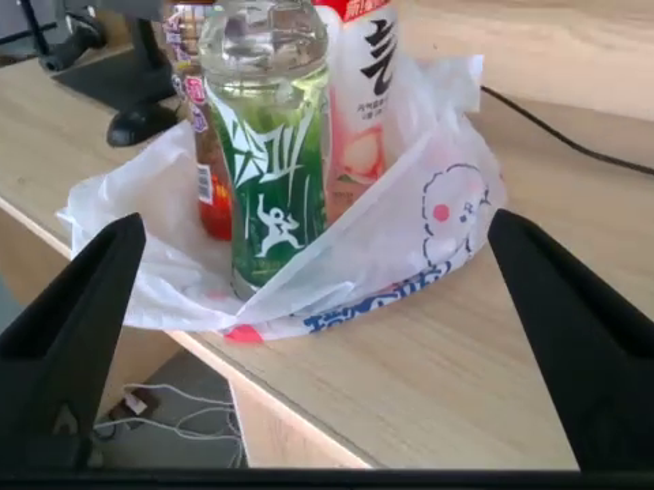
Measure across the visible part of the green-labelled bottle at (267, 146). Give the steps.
True size ≈ 5.8 cm
Edges: (220, 148), (325, 145)
Size in the image = √((325 - 220)² + (148 - 145)²) = 105 px
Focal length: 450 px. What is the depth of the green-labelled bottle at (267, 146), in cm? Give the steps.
Depth = focal length · true size / size in the image = 450 · 5.8 / 105 = 24.9 cm
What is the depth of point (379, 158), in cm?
34.2
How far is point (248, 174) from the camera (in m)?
0.24
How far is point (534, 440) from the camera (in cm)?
23.3
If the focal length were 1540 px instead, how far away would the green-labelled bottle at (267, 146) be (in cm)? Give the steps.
Depth = focal length · true size / size in the image = 1540 · 5.8 / 105 = 85.1 cm
